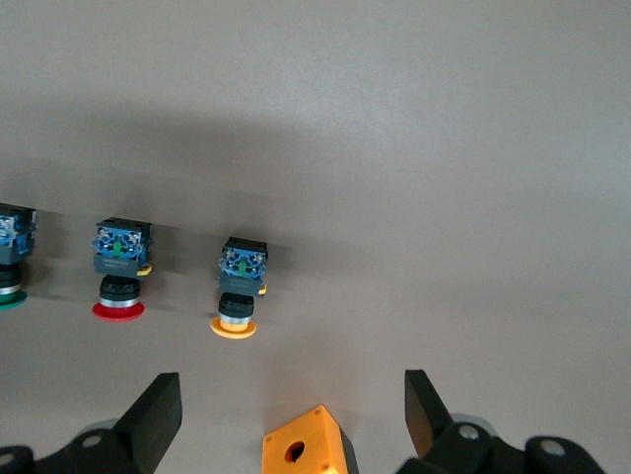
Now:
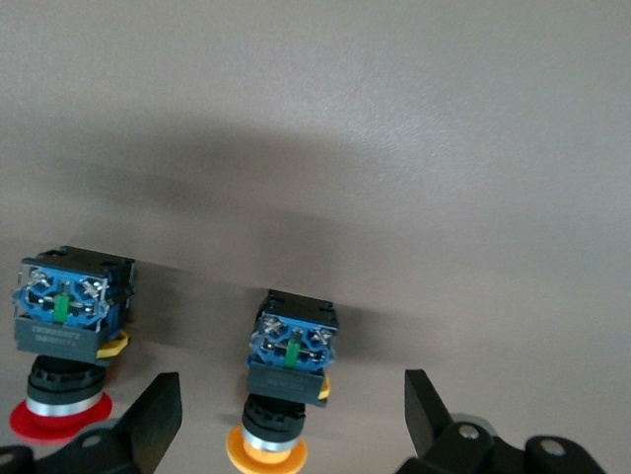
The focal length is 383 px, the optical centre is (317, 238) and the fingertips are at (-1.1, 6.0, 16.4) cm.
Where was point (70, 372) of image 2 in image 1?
[123, 284]
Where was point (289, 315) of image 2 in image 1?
[239, 247]
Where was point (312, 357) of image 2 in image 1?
[253, 270]
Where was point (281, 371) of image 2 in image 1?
[237, 278]
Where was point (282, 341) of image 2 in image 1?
[236, 262]
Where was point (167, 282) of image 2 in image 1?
[171, 236]
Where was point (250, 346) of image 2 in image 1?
[219, 265]
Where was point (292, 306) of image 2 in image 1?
[241, 243]
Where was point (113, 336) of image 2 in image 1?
[144, 265]
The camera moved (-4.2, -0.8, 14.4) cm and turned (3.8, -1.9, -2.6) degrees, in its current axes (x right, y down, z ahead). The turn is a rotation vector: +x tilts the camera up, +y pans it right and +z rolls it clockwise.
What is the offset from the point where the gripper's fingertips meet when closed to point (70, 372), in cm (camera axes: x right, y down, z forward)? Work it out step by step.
Same point in image 1: (123, 284)
Lens distortion: small
Without the rotation = (123, 284) rotated by (-3.8, 1.9, 2.6) degrees = (135, 300)
Disparity in y = 300 - 372 = -72 px
Pixels from centre = 300 - 238 = 62 px
Depth = (focal length * move down - pixels from centre * move ahead) / disparity = (383 * (-0.8) - 62 * 14.4) / (-72) = (-306.4 - 892.8) / (-72) = -1199.2 / (-72) = 16.7 cm
Right of the camera = (x - centre x) * depth / focal length = (70 - 317) * 16.7 / 383 = -10.8 cm
Down from the camera = (y - centre y) * depth / focal length = (372 - 238) * 16.7 / 383 = 5.8 cm
Offset = (right, down, depth) - fingertips = (-10.8, 5.8, 16.7) - (-1.1, 6.0, 16.4) = (-9.7, -0.2, 0.3) cm
If I closed now, would that point be between the fingertips? no
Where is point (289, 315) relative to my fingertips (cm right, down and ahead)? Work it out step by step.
Same point in image 1: (239, 247)
Lens distortion: small
Without the rotation = (239, 247) rotated by (-3.8, 1.9, 2.6) degrees = (251, 269)
Disparity in y = 269 - 315 = -46 px
Pixels from centre = 269 - 238 = 31 px
Depth = (focal length * move down - pixels from centre * move ahead) / disparity = (383 * (-0.8) - 31 * 14.4) / (-46) = (-306.4 - 446.4) / (-46) = -752.8 / (-46) = 16.4 cm
Right of the camera = (x - centre x) * depth / focal length = (289 - 317) * 16.4 / 383 = -1.2 cm
Down from the camera = (y - centre y) * depth / focal length = (315 - 238) * 16.4 / 383 = 3.3 cm
Offset = (right, down, depth) - fingertips = (-1.2, 3.3, 16.4) - (-1.1, 6.0, 16.4) = (-0.1, -2.7, 0.0) cm
If I closed now, would that point be between the fingertips? no
